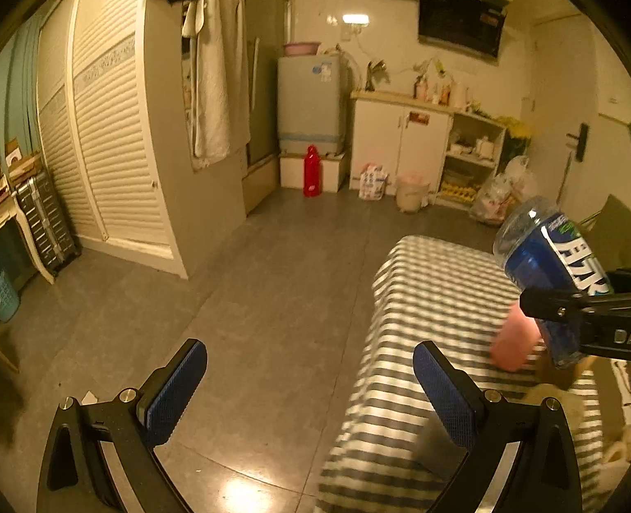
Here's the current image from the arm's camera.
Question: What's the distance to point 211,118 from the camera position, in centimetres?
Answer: 93.9

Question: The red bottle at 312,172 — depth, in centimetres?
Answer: 178.2

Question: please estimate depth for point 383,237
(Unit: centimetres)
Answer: 144.2

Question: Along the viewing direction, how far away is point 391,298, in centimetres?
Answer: 33.3

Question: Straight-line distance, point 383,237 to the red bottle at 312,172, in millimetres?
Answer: 734

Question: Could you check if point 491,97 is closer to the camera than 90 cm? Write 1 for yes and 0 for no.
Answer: 0

